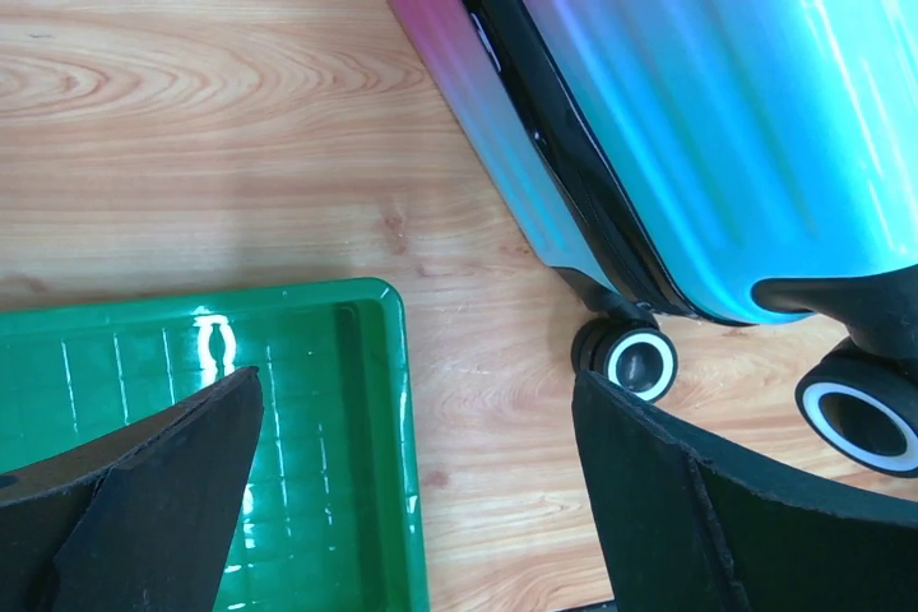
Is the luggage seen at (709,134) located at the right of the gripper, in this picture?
yep
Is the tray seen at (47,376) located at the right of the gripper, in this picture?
nope
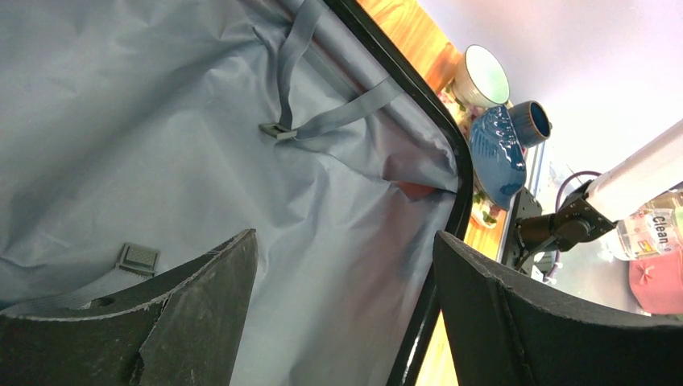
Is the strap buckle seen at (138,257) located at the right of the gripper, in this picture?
nope
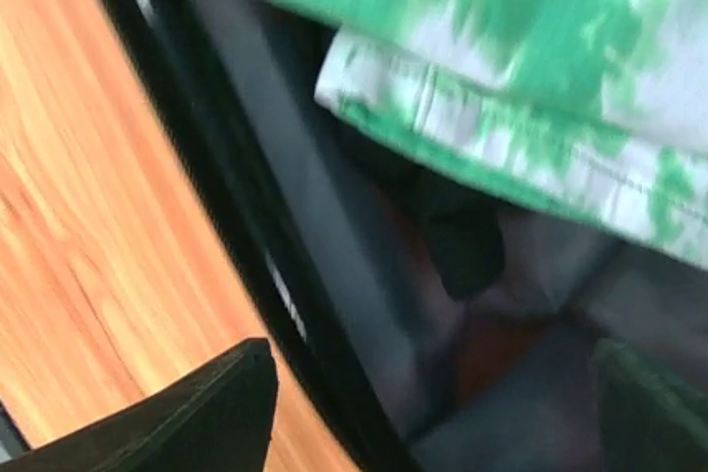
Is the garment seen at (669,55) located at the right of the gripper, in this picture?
yep
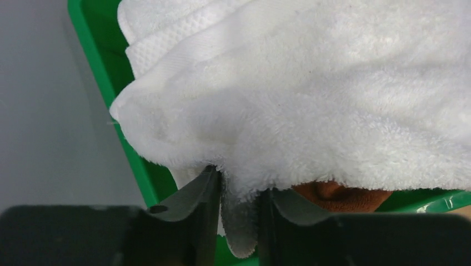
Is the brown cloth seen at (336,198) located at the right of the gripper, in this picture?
yep
